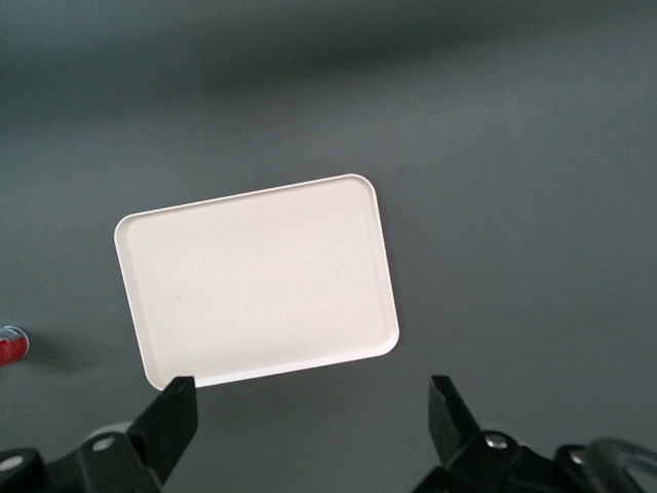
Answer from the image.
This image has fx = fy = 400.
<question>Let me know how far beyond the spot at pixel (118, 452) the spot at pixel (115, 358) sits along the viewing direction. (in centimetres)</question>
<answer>approximately 49.2cm</answer>
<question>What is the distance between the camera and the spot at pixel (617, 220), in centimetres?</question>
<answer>approximately 58.4cm</answer>
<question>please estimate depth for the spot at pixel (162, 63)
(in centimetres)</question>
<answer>approximately 55.3cm</answer>
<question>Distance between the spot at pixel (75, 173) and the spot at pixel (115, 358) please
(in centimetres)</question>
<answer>approximately 27.9cm</answer>
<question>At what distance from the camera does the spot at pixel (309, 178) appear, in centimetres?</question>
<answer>approximately 57.0cm</answer>
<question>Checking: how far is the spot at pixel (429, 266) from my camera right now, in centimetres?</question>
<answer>approximately 58.5cm</answer>
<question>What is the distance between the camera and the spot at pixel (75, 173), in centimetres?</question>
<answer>approximately 56.4cm</answer>
